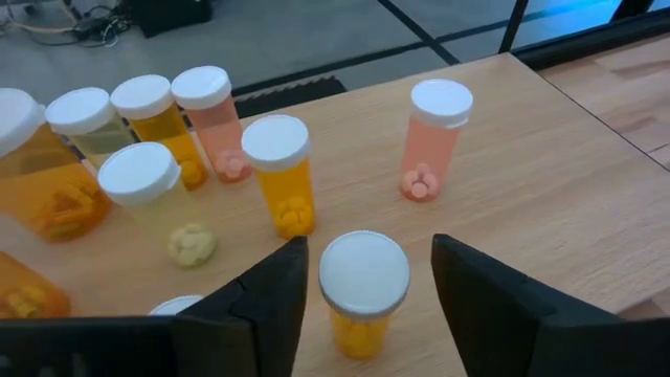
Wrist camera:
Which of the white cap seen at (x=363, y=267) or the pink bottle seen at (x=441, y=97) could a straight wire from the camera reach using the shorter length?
the white cap
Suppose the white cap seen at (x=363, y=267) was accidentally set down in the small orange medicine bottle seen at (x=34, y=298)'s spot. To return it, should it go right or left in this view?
right
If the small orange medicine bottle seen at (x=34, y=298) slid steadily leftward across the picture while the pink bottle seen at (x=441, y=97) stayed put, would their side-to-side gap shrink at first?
no
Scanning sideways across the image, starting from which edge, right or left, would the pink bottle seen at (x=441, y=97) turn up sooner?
right
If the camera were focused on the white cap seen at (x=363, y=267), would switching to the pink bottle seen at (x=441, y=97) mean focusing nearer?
no
